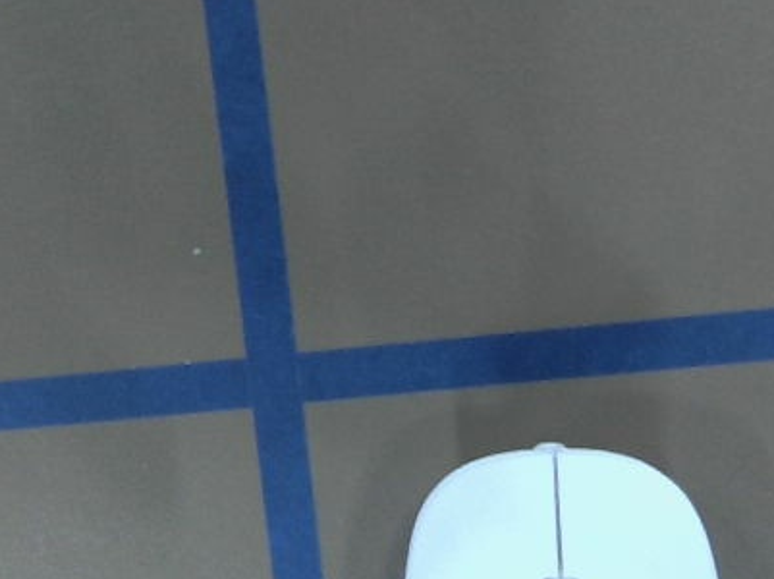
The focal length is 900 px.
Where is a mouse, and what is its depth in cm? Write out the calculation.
Location: (552, 562)
Edge pixels: (410, 551), (713, 551)
Span in the image = 713 - 410 = 303 px
Real span ~ 5.2 cm
Depth = focal length * real span / span in the image = 900 * 5.2 / 303 = 15.4 cm
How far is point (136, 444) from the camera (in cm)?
17.7
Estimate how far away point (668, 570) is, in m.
0.150
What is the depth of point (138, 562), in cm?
17.8
